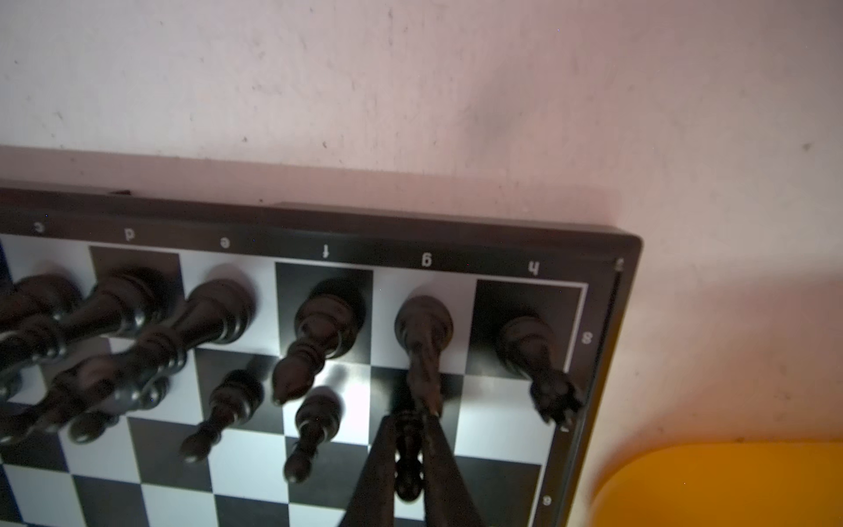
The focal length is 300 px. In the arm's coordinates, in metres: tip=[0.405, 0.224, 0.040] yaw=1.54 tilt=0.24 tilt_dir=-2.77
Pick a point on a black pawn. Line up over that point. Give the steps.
Black pawn: pixel (320, 412)
Spot straight below the gripper: (402, 430)
Error right in the picture ~ -0.028 m
Error up in the picture ~ 0.002 m
Picture right, in the arm's axes = (cos(yaw), sin(yaw)) = (cos(1.54), sin(1.54)) = (0.031, 1.000)
Picture up, in the arm's axes = (-sin(yaw), cos(yaw)) = (-1.000, 0.031)
Move = error right * picture right + error up * picture up = -0.028 * (0.031, 1.000) + 0.002 * (-1.000, 0.031) = (-0.003, -0.028) m
Goal = tip + move = (0.405, 0.224) + (-0.003, -0.028) = (0.402, 0.196) m
Length of the move = sqrt((-0.003)**2 + (-0.028)**2) = 0.028 m
Lined up already (within 0.02 m)? 0.028 >= 0.02, so no
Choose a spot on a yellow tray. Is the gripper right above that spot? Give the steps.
Yellow tray: pixel (730, 484)
Spot straight below the gripper: (402, 430)
Error right in the picture ~ 0.106 m
Error up in the picture ~ -0.016 m
Picture right, in the arm's axes = (cos(yaw), sin(yaw)) = (cos(1.54), sin(1.54)) = (0.031, 1.000)
Picture up, in the arm's axes = (-sin(yaw), cos(yaw)) = (-1.000, 0.031)
Move = error right * picture right + error up * picture up = 0.106 * (0.031, 1.000) + (-0.016) * (-1.000, 0.031) = (0.019, 0.106) m
Goal = tip + move = (0.405, 0.224) + (0.019, 0.106) = (0.424, 0.330) m
Length of the move = sqrt(0.019**2 + 0.106**2) = 0.108 m
Lined up (within 0.02 m)? 0.108 >= 0.02, so no
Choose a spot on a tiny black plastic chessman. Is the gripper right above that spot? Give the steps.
Tiny black plastic chessman: pixel (525, 339)
Spot straight below the gripper: (402, 430)
Error right in the picture ~ 0.035 m
Error up in the picture ~ 0.032 m
Picture right, in the arm's axes = (cos(yaw), sin(yaw)) = (cos(1.54), sin(1.54)) = (0.031, 1.000)
Picture up, in the arm's axes = (-sin(yaw), cos(yaw)) = (-1.000, 0.031)
Move = error right * picture right + error up * picture up = 0.035 * (0.031, 1.000) + 0.032 * (-1.000, 0.031) = (-0.031, 0.036) m
Goal = tip + move = (0.405, 0.224) + (-0.031, 0.036) = (0.374, 0.260) m
Length of the move = sqrt((-0.031)**2 + 0.036**2) = 0.048 m
Lined up (within 0.02 m)? 0.048 >= 0.02, so no
